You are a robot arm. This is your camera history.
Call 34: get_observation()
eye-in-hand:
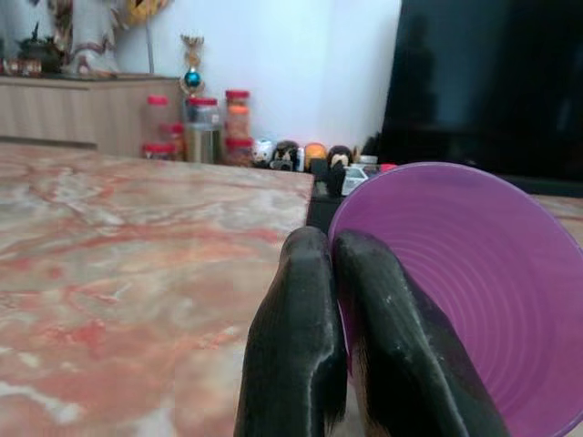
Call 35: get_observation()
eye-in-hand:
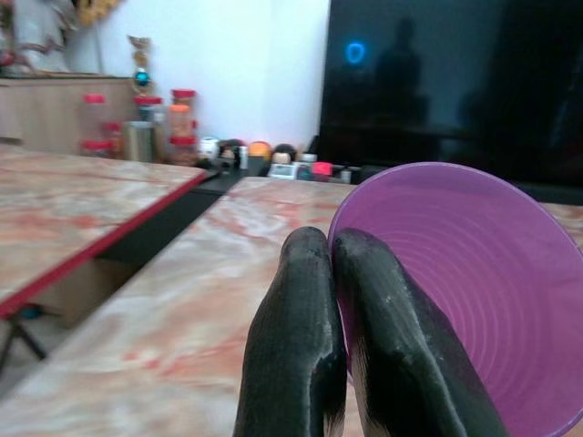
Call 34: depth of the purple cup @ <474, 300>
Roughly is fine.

~13 centimetres

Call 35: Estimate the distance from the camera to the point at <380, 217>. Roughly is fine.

~13 centimetres

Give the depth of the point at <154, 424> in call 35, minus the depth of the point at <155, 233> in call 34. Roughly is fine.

-26 centimetres

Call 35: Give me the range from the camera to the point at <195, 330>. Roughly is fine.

~32 centimetres

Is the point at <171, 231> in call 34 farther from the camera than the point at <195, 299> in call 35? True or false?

True

